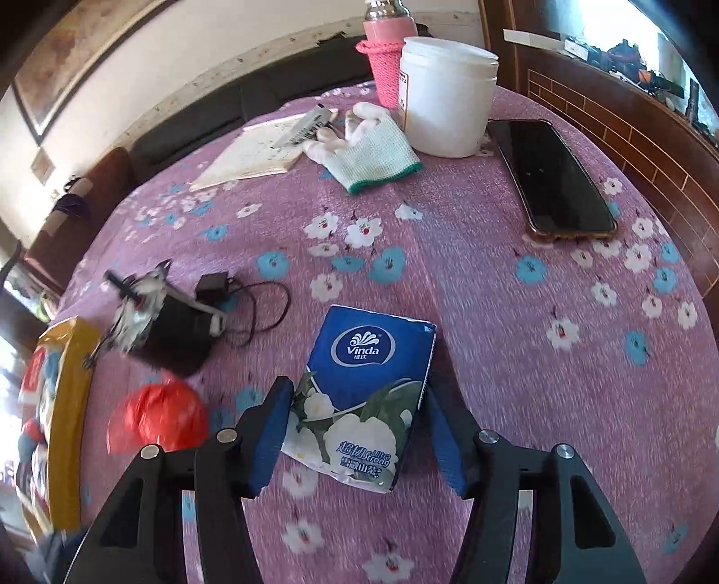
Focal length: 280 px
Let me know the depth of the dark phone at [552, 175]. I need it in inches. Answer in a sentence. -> The distance from the camera to the dark phone at [552, 175] is 6.2in.
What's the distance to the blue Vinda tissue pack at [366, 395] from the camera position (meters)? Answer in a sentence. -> The blue Vinda tissue pack at [366, 395] lies at roughly 0.101m from the camera.
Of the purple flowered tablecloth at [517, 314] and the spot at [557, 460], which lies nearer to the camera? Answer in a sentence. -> Between the purple flowered tablecloth at [517, 314] and the spot at [557, 460], the one more in the foreground is the spot at [557, 460].
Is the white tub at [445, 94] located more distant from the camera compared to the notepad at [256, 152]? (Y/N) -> N
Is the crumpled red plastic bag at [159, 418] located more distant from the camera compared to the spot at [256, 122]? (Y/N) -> N
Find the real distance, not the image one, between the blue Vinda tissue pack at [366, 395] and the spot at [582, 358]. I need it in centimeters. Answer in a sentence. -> From the blue Vinda tissue pack at [366, 395] to the spot at [582, 358] it is 11.7cm.
